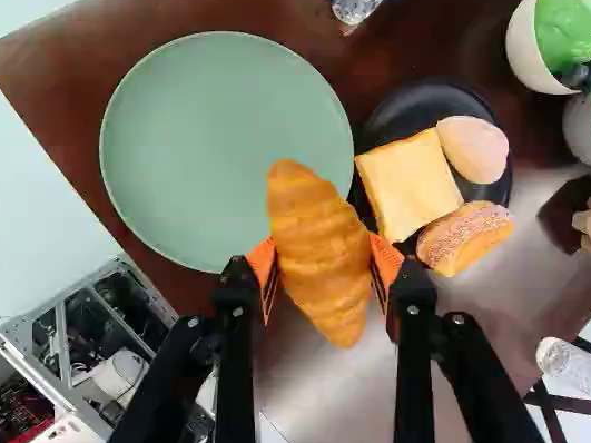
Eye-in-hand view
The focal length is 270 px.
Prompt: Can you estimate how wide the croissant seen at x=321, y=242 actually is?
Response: Edge to edge, the croissant seen at x=321, y=242 spans 5.8 cm.

